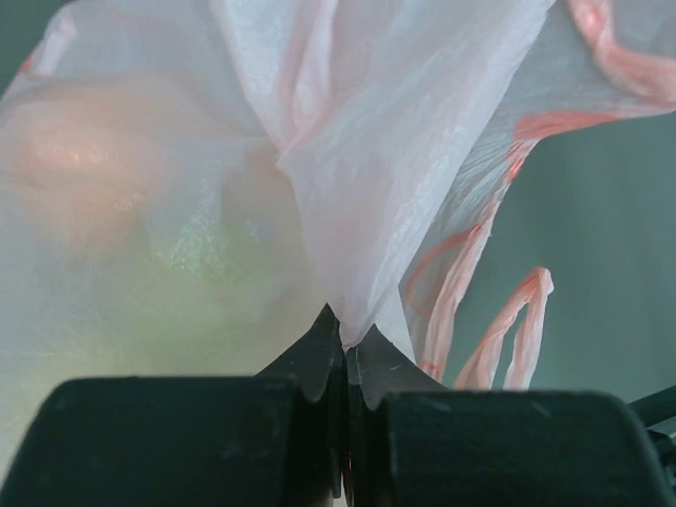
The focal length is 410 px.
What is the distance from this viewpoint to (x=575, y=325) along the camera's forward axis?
1.108ft

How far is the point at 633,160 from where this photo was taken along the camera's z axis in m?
0.363

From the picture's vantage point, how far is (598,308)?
1.135 ft

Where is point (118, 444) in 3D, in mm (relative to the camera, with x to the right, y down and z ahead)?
(-18, 15, 32)

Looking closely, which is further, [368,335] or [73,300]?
[73,300]

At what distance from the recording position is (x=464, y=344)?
0.997 feet

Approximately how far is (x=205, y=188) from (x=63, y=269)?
8.9cm

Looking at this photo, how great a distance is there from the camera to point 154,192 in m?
0.240

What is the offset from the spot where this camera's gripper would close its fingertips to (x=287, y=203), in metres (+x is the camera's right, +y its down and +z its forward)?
(-0.035, -0.050, 0.102)

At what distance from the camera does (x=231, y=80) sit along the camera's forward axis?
9.45 inches

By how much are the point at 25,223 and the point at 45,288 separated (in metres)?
0.037

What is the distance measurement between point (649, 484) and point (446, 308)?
0.246 m

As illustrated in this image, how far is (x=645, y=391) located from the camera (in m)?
0.362

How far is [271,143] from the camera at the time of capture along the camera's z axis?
239mm

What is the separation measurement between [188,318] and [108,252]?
0.058 meters

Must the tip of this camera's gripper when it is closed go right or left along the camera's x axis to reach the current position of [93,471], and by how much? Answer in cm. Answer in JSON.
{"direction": "left", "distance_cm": 2.0}

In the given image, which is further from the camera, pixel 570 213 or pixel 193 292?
pixel 570 213

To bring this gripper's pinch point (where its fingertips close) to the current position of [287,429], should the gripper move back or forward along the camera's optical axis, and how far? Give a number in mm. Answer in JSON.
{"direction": "back", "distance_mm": 114}

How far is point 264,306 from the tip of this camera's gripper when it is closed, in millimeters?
119

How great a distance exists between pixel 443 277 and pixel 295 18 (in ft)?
0.603

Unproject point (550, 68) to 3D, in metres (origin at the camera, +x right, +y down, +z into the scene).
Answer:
(0.154, -0.138, 0.304)

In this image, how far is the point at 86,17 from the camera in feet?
0.733

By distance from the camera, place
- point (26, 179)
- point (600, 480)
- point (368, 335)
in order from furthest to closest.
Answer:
point (26, 179)
point (368, 335)
point (600, 480)

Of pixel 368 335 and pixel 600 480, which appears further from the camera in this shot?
pixel 368 335

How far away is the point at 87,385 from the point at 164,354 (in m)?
0.225

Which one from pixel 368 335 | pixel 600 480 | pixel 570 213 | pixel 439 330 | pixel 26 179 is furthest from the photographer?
pixel 570 213

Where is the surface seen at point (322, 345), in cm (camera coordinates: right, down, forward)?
(-0.5, 2.3, 10.2)
